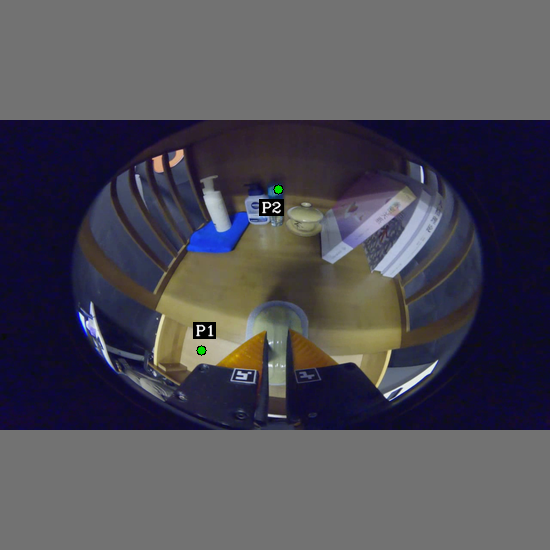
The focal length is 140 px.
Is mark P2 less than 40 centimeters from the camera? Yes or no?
Yes.
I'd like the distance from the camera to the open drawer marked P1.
~26.9 centimeters.
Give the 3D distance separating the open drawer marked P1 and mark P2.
~48.1 centimeters.
